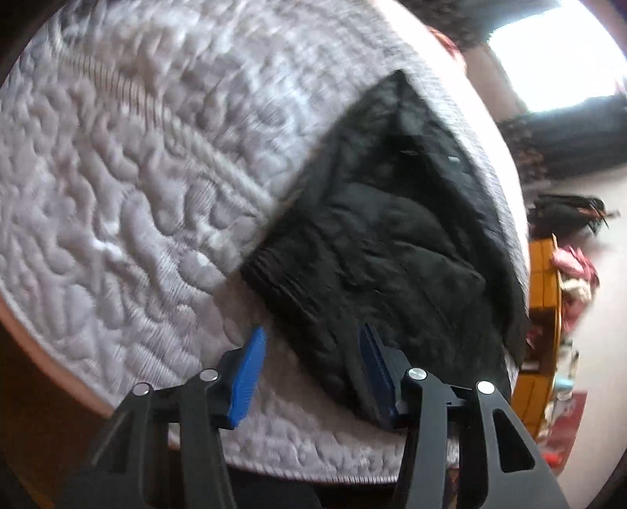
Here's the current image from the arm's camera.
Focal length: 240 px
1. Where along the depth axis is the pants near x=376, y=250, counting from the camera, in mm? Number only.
159
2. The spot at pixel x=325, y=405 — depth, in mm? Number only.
151
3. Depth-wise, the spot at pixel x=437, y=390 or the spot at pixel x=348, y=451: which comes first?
spot at pixel x=437, y=390
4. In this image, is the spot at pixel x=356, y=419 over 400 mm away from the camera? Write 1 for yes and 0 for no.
0
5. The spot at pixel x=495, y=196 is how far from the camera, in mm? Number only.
410
